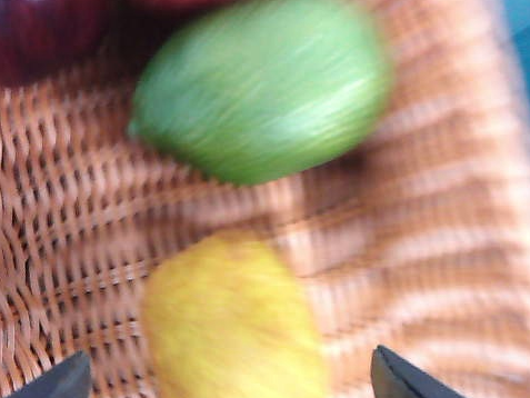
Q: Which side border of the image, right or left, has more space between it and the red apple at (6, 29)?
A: right
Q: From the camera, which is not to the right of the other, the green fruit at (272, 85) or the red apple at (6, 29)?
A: the red apple
